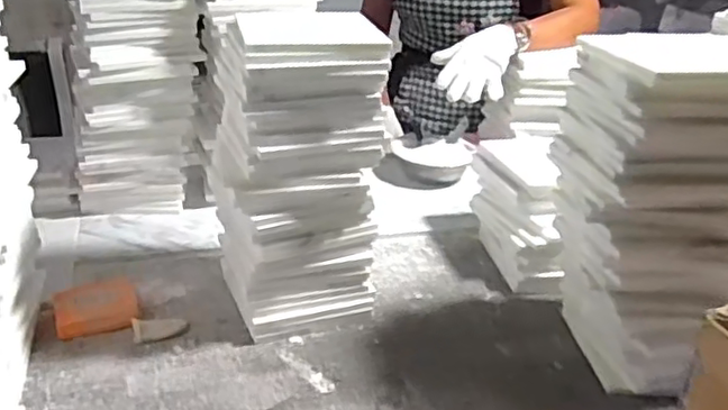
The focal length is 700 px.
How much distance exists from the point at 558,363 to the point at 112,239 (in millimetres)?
620

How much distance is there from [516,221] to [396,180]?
0.955 ft

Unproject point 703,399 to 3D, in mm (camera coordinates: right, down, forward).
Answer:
(253, 145, 559)

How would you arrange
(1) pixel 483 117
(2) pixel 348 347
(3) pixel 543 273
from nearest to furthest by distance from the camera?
(2) pixel 348 347 → (3) pixel 543 273 → (1) pixel 483 117

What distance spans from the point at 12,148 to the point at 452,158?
741 mm

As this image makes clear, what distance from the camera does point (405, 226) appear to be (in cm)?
110.1

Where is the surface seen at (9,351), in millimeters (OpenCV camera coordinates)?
(-358, 148, 690)

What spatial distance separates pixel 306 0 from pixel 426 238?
15.48 inches

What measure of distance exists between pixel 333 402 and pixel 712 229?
1.394 feet

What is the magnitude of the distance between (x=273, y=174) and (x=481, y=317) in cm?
33.3

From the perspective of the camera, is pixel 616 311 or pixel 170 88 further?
pixel 170 88

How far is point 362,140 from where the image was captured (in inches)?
30.44

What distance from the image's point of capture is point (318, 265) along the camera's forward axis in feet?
2.76

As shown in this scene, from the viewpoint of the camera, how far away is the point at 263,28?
0.76 m

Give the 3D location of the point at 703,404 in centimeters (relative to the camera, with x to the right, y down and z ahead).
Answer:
(25.3, 14.9, 56.0)

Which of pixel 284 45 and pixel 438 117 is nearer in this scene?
pixel 284 45

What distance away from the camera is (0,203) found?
63.4cm

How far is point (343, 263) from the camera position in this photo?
33.58 inches

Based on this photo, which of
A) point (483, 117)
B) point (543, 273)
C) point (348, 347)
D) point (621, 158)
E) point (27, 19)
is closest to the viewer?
point (621, 158)

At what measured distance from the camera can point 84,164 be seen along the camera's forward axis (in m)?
1.01

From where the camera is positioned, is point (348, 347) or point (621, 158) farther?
point (348, 347)

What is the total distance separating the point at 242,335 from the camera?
841 mm

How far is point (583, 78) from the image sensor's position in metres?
0.78
